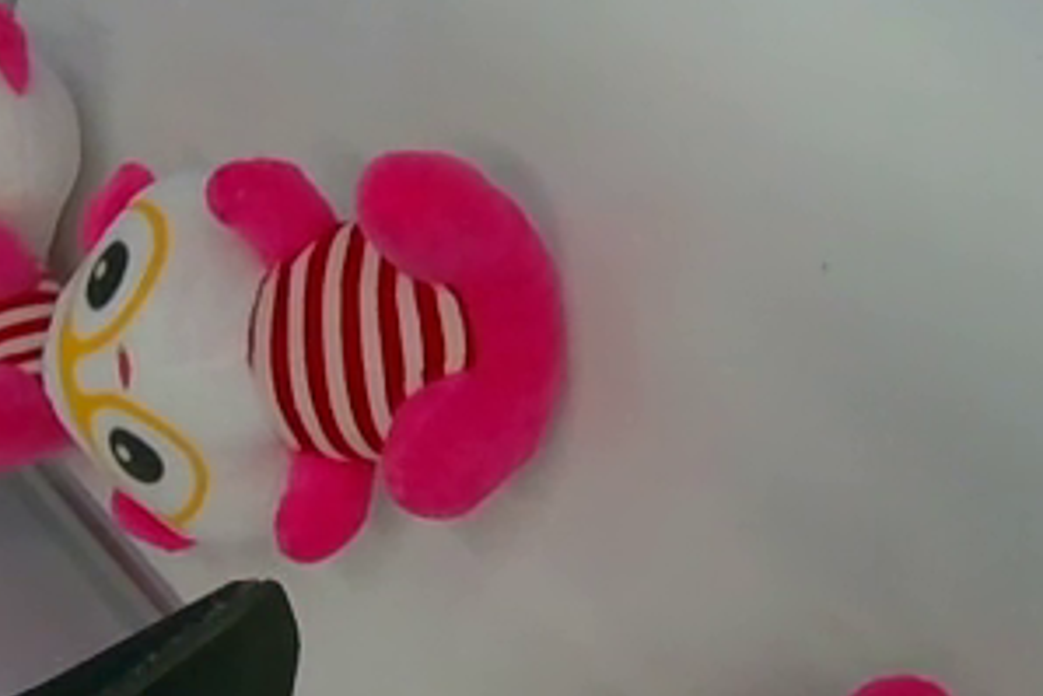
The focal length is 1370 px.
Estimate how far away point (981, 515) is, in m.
0.38
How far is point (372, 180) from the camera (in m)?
0.39
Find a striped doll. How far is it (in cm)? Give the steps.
Location: (257, 358)
Edge pixels: (298, 171), (308, 559)
Apparent size = √((308 − 298)² + (559 − 171)²) = 388 px
True size ≈ 12.4 cm
Distance from the camera = focal length × true size / apparent size = 1370 × 12.4 / 388 = 43.8 cm
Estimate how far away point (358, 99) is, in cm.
49.1
